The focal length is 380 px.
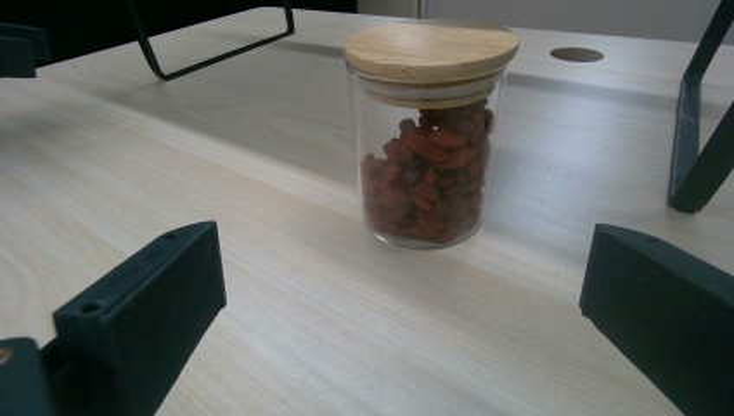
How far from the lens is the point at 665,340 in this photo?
72 millimetres

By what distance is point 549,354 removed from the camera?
168 millimetres

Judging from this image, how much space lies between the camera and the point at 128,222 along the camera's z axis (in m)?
0.266

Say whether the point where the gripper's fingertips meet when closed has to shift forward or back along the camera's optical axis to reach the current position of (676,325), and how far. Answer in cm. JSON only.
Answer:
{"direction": "back", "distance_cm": 4.2}

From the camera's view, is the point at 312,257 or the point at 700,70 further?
the point at 700,70

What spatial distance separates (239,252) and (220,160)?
12.9 cm

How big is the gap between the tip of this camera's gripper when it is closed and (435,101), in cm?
8.6

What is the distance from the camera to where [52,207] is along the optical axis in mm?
287

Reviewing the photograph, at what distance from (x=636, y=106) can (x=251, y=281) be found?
15.41 inches

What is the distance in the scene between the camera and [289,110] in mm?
411

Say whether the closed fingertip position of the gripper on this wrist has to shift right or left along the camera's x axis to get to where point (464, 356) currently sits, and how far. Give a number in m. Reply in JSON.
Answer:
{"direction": "right", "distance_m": 0.036}

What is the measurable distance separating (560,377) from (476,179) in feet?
0.334

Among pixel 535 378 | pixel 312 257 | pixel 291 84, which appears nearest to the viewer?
pixel 535 378

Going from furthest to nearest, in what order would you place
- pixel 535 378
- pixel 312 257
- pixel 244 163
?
pixel 244 163
pixel 312 257
pixel 535 378

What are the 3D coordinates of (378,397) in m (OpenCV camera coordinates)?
(0.005, 0.080, 0.158)

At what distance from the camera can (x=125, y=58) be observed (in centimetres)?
60.3

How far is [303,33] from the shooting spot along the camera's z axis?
2.182ft

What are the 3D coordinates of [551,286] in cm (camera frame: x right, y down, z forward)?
(9.8, 4.2, 19.9)

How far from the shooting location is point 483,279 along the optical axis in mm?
205

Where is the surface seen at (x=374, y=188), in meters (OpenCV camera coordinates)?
(0.005, -0.011, 0.213)

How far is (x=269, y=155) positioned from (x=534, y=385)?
10.48 inches

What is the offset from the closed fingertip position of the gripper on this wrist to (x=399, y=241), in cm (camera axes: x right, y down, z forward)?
(1.1, 1.4, 11.2)

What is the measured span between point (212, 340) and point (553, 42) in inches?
23.08

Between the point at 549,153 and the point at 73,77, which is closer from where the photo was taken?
the point at 549,153

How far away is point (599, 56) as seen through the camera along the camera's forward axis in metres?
0.485

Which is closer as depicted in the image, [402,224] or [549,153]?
[402,224]

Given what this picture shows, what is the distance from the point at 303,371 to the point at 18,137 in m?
0.427
